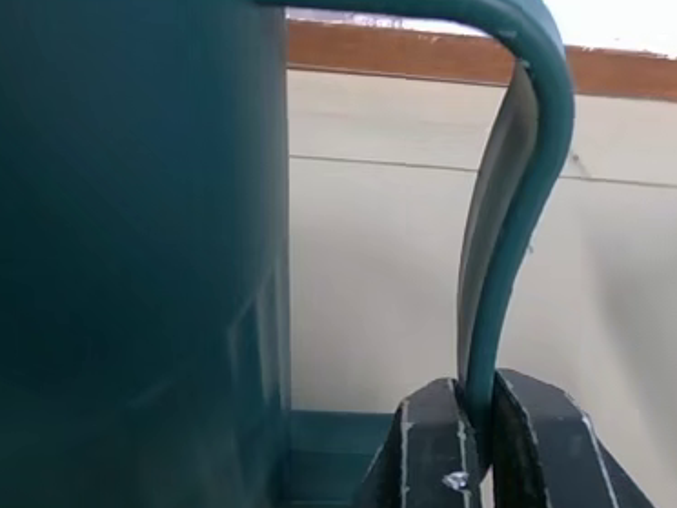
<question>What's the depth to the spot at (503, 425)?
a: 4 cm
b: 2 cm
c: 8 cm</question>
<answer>c: 8 cm</answer>
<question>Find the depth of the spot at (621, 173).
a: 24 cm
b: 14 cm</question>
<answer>a: 24 cm</answer>
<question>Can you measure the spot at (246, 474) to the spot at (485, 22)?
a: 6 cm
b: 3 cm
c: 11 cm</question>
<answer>a: 6 cm</answer>
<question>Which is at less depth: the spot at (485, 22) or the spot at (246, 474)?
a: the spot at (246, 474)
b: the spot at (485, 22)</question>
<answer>b: the spot at (485, 22)</answer>
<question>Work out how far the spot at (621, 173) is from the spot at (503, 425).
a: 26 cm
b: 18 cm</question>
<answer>b: 18 cm</answer>
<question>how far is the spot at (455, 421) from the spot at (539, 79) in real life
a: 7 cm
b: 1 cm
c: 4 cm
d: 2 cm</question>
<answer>c: 4 cm</answer>
